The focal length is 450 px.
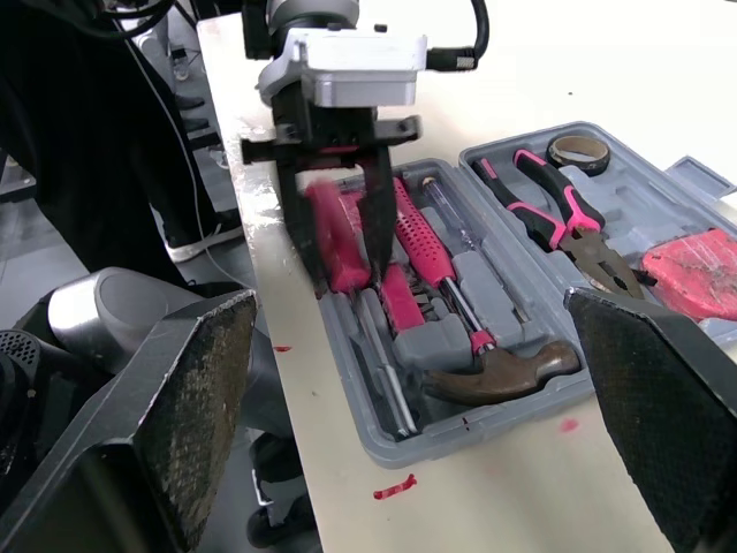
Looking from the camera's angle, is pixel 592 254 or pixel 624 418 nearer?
pixel 624 418

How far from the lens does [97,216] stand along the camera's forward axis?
870 mm

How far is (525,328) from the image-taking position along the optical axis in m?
0.229

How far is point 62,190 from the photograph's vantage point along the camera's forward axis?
2.724 ft

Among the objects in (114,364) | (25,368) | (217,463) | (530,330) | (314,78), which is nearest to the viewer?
(217,463)

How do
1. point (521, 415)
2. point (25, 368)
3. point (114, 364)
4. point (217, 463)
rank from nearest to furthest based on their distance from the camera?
point (217, 463)
point (521, 415)
point (25, 368)
point (114, 364)

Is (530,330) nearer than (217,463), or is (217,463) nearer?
(217,463)

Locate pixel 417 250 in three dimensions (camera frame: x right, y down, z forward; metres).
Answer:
(0.029, -0.015, 0.266)

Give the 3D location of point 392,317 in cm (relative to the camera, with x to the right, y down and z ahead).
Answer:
(1.3, 2.1, 23.7)

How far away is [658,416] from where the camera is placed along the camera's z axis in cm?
7.0

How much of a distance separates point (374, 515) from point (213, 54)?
0.546m

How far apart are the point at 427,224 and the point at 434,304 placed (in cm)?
7.0

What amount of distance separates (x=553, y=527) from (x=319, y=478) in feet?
0.325

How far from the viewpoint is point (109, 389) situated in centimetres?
6.2

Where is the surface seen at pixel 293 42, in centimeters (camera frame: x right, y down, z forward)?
(-2.8, -8.8, 17.0)

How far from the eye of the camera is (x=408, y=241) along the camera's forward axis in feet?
0.896

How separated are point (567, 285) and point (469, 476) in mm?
112

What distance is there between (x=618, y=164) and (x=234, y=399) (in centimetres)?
33.1

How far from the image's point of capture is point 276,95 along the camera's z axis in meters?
0.220

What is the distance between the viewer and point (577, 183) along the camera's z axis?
30.2 centimetres

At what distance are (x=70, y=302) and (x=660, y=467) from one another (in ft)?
1.294

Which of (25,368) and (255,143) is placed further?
(25,368)

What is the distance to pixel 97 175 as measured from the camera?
847 mm
